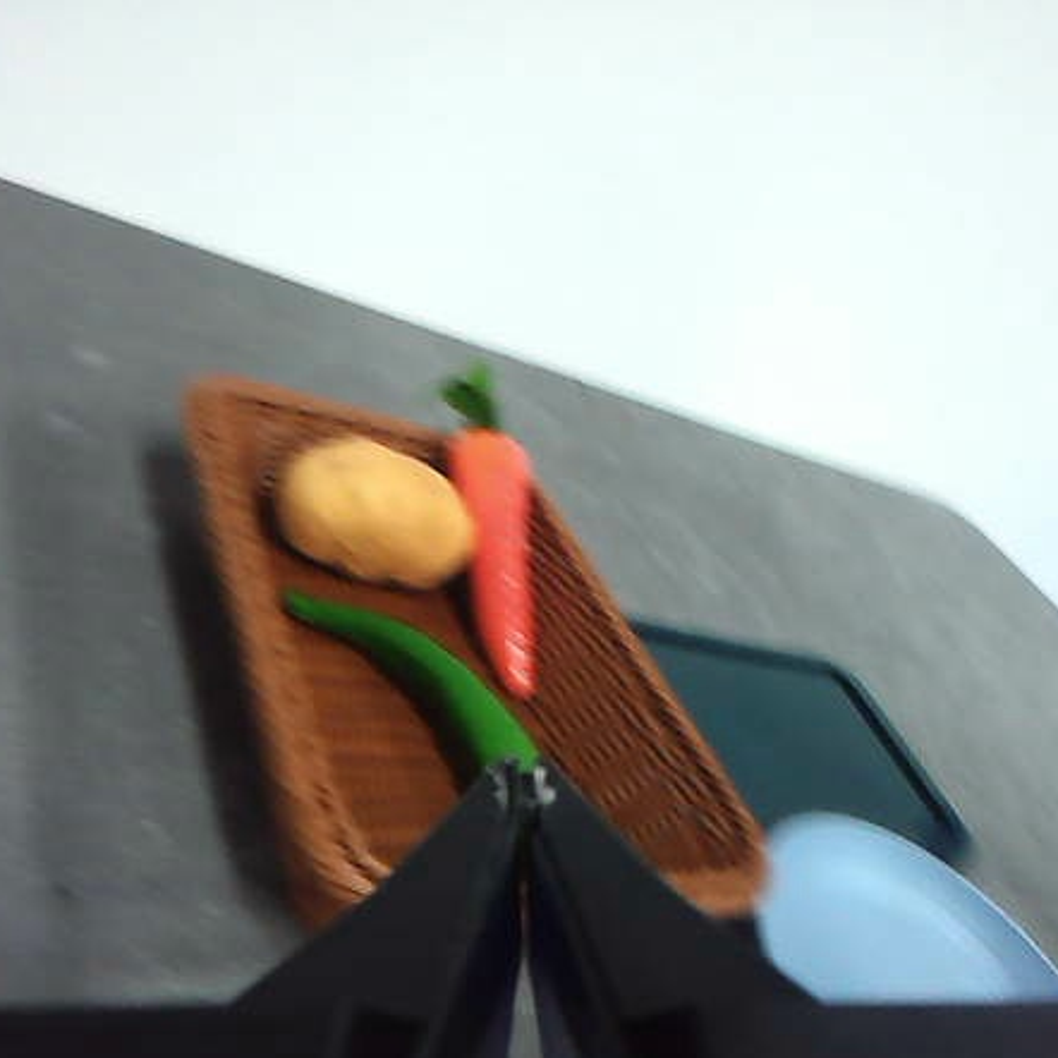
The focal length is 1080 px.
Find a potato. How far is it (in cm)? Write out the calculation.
Location: (377, 511)
Opposite edges: (277, 472), (471, 555)
Apparent size = sqrt((471 - 277)^2 + (555 - 472)^2) = 211 px
Real size: about 9.5 cm
Depth = focal length * real size / apparent size = 1080 * 9.5 / 211 = 48.6 cm
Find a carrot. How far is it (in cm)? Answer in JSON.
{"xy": [499, 549], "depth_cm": 51.5}
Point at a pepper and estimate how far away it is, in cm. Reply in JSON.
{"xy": [422, 678], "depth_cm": 44.8}
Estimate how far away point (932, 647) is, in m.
0.86
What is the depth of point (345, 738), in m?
0.42
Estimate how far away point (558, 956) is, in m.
0.10
